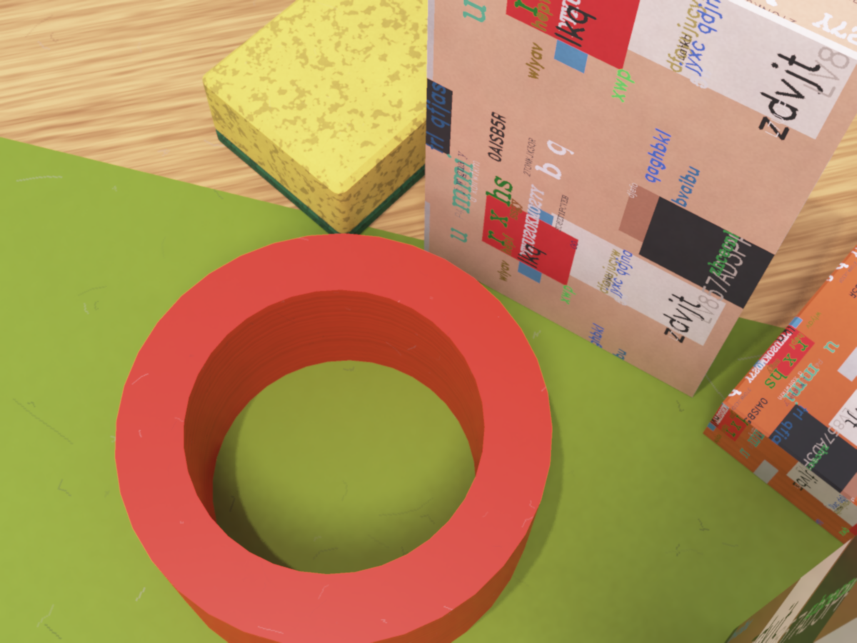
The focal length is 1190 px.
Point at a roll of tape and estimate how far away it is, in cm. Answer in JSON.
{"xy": [291, 331], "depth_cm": 33.5}
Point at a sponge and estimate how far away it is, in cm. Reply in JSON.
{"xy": [330, 106], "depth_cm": 35.9}
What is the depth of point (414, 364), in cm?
34.9
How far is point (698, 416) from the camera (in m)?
0.35
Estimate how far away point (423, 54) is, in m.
0.37
